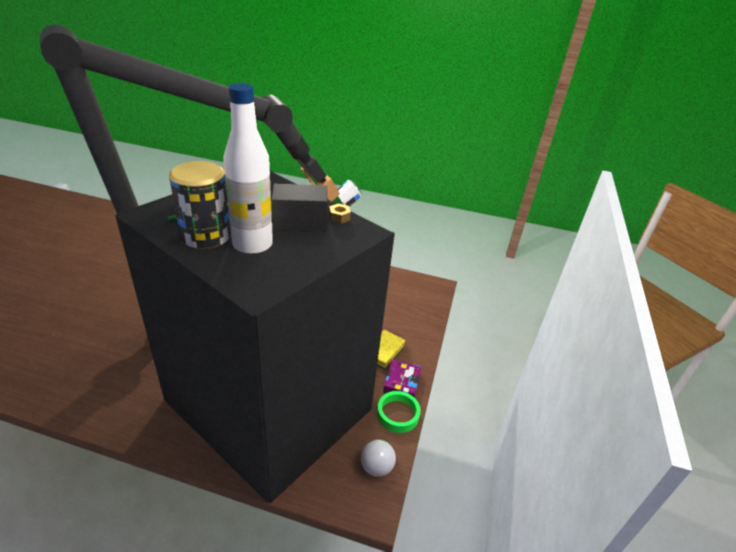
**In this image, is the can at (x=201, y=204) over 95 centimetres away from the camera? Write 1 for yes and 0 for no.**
0

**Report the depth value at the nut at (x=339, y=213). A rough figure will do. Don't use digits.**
eighty centimetres

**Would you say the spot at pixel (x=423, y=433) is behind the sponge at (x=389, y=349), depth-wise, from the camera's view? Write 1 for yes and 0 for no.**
1

